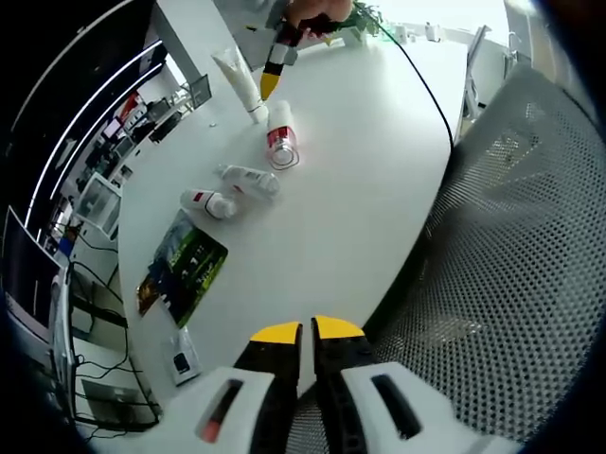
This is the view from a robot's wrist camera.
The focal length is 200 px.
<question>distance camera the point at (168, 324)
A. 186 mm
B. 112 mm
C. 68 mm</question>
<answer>A</answer>
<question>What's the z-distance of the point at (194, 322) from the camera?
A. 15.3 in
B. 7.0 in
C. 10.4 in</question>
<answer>B</answer>
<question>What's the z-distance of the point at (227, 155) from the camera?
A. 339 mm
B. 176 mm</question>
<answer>A</answer>
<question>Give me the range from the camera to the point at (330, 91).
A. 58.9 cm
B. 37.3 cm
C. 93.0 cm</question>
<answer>B</answer>
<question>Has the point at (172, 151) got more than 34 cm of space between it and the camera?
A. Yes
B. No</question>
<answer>A</answer>
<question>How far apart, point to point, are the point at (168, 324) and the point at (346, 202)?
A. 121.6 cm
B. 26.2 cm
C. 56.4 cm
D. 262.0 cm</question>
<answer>B</answer>
